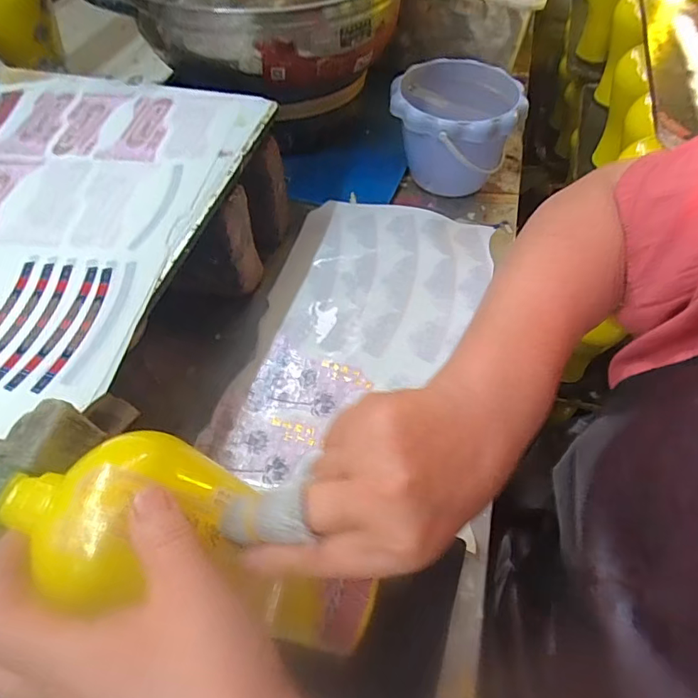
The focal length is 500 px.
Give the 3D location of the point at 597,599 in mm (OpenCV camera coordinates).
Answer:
(126, 126, 233)

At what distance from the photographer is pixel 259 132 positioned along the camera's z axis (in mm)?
499

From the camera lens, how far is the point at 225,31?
52.8 centimetres

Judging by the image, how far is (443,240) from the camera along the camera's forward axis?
0.586m

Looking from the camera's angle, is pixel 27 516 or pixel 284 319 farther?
pixel 284 319

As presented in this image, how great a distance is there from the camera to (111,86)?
56.4 cm

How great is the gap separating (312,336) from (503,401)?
285mm

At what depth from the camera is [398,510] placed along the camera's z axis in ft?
0.660

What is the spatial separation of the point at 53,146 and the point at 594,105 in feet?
3.106

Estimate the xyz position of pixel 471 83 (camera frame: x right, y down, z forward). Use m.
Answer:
(0.162, -0.345, 0.642)

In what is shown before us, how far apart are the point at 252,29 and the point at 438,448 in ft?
1.618

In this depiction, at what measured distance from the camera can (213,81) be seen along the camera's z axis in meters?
0.610

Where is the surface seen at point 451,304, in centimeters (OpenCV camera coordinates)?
(11.5, -4.7, 53.3)

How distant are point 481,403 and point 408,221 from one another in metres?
0.402

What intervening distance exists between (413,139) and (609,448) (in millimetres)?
450

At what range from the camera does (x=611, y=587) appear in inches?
8.94

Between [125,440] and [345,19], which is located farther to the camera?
[345,19]

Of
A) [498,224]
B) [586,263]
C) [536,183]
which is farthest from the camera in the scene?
[536,183]

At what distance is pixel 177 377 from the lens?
1.622 feet

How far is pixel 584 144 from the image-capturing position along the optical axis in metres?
0.900

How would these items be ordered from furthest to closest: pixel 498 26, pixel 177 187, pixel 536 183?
pixel 536 183 → pixel 498 26 → pixel 177 187

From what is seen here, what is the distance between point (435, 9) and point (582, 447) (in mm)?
729

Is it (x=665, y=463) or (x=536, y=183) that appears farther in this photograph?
(x=536, y=183)
